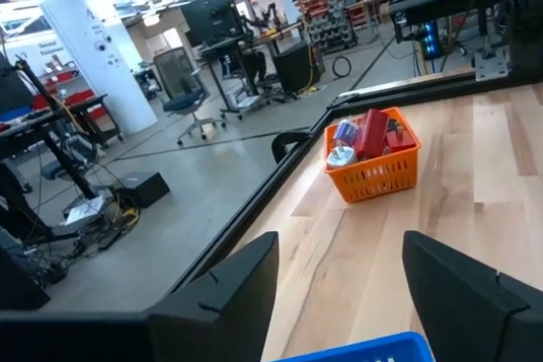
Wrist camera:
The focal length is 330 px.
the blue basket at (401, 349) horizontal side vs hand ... right
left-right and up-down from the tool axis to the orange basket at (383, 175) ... right: 7 cm / down: 6 cm
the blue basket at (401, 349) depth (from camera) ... 18 cm
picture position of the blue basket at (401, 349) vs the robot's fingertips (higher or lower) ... lower
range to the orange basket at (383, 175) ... 38 cm
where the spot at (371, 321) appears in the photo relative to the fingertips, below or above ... below
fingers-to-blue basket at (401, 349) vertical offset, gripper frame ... down: 9 cm
